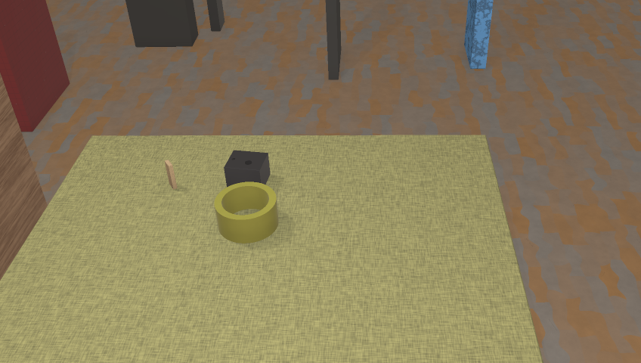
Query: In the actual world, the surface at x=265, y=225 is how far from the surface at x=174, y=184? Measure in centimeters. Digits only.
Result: 22.1
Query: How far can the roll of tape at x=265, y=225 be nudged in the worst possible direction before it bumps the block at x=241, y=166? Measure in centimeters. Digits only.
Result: 3.6
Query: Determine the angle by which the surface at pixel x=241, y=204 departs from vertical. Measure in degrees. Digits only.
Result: 0
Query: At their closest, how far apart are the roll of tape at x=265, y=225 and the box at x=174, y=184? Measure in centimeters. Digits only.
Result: 12.0
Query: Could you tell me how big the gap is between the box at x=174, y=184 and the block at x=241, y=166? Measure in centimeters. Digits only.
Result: 8.9
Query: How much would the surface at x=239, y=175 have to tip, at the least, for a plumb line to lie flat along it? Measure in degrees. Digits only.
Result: 0
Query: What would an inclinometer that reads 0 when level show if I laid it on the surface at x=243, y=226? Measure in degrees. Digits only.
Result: 90
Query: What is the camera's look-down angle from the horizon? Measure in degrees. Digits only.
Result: 36
